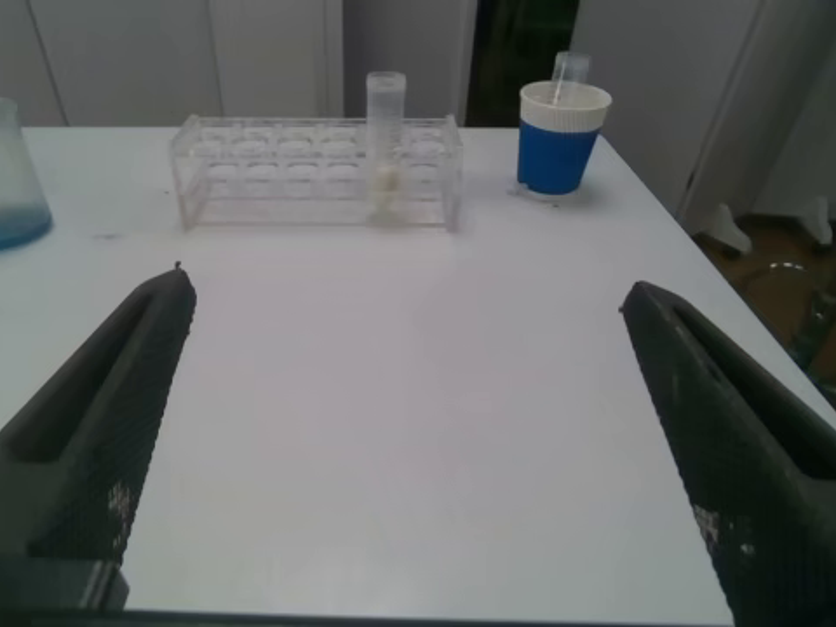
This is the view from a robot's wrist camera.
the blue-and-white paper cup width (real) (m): 0.064
